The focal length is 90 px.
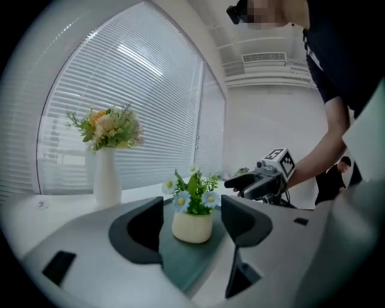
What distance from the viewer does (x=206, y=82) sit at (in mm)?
1004

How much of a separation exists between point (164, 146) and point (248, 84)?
7.295 ft

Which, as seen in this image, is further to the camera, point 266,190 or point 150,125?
point 150,125

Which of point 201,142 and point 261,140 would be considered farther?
point 261,140

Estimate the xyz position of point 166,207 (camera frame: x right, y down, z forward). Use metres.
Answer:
(-0.096, 0.201, 0.298)

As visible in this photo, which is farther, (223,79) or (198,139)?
(223,79)

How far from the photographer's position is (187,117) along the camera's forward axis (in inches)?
30.73

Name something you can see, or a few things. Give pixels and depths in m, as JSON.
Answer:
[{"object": "cream pot", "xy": [192, 226], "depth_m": 0.164}]

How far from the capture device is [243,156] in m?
1.678

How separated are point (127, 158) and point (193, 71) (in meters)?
1.036

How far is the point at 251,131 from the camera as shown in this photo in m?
1.636

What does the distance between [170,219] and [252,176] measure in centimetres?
28.7

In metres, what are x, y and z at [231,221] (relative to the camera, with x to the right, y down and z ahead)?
(0.036, 0.063, 0.068)

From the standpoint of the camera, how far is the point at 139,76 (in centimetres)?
37.2

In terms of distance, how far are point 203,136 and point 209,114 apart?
0.343 meters

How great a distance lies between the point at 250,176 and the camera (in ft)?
0.820

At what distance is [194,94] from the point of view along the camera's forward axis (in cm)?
84.2

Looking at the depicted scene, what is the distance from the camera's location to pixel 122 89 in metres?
0.322
